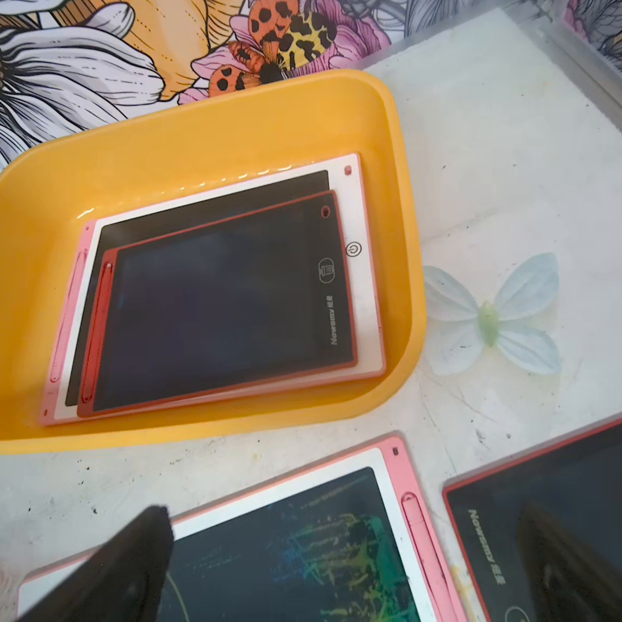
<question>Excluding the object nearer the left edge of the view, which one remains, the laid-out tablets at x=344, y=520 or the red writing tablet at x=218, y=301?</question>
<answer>the laid-out tablets</answer>
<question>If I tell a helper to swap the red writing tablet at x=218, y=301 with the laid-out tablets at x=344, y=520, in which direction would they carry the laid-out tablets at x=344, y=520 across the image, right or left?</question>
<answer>left</answer>
